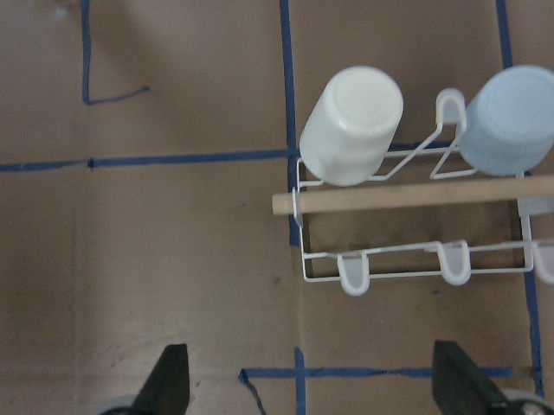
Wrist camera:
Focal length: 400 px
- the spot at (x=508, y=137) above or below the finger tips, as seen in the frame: above
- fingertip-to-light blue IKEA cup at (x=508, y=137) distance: 21.5 cm
